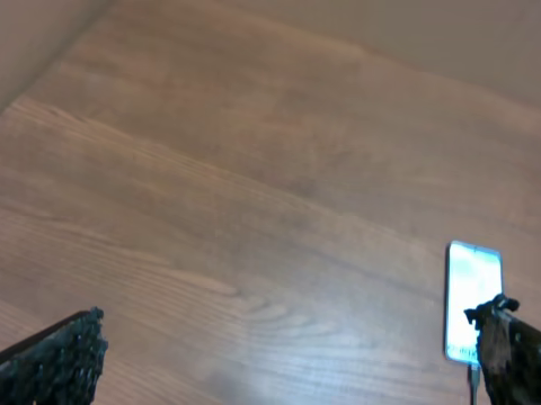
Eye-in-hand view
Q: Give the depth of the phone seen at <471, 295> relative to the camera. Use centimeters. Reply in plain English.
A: Relative to the camera, the phone seen at <471, 295> sits at a depth of 48.6cm.
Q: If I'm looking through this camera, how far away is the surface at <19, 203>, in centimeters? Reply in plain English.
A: The surface at <19, 203> has a depth from the camera of 51.0cm.
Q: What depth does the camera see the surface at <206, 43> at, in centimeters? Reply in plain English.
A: From the viewpoint of this photo, the surface at <206, 43> is 68.8cm away.
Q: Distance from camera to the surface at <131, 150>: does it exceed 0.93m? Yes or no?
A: No
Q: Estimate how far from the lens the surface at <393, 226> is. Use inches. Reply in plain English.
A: The camera sees the surface at <393, 226> at a depth of 20.9in.
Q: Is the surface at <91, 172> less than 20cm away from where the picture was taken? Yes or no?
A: No
